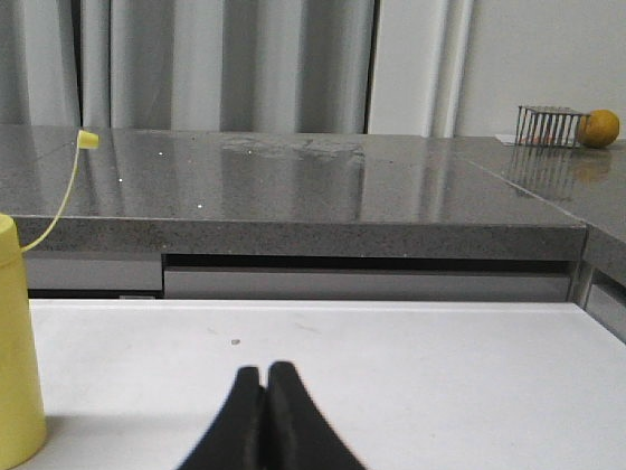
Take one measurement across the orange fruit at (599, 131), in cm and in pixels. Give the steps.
Real span ≈ 6.9 cm
Edges: (599, 110), (599, 148)
Span in the image = 148 − 110 = 38 px
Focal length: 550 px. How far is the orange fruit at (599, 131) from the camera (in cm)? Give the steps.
Depth = focal length × real span ÷ span in the image = 550 × 6.9 ÷ 38 = 99.9 cm
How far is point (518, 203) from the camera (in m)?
0.662
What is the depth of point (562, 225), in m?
0.585
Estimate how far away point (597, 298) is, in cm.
59.3
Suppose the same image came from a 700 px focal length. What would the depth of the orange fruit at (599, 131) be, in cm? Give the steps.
Depth = focal length × real span ÷ span in the image = 700 × 6.9 ÷ 38 = 127.1 cm
